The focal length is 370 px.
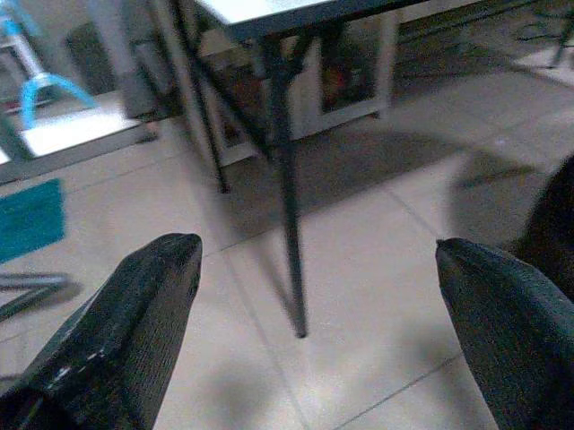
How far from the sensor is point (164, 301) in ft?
0.243

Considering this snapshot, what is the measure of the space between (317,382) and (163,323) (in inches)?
29.50

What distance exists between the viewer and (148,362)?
7.1 cm

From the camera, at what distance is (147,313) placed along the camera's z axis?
0.225 ft

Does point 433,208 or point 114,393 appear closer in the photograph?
point 114,393

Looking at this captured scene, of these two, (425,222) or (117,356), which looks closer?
(117,356)

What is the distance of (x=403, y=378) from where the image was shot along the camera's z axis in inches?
28.94

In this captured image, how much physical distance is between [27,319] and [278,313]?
63.5 centimetres

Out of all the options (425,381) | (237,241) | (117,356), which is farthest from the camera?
(237,241)

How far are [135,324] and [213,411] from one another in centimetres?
78.0

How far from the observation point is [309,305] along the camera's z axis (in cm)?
86.9

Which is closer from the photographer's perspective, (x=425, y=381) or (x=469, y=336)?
(x=469, y=336)

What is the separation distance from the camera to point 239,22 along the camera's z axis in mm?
355

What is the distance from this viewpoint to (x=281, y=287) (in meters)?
0.906

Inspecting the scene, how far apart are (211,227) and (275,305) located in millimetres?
310

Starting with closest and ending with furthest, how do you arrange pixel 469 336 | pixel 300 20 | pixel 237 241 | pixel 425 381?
pixel 469 336, pixel 300 20, pixel 425 381, pixel 237 241

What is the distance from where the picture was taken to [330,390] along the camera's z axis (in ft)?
2.416

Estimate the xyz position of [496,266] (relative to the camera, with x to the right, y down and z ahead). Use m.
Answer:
(0.042, 0.011, 0.074)

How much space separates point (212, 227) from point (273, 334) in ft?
1.209

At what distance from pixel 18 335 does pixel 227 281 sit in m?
0.514

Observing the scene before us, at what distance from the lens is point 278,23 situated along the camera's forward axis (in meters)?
0.370

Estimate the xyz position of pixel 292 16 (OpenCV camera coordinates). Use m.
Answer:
(0.003, -0.201, 0.370)

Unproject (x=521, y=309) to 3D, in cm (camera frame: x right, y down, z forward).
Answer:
(4.4, 1.8, 6.8)
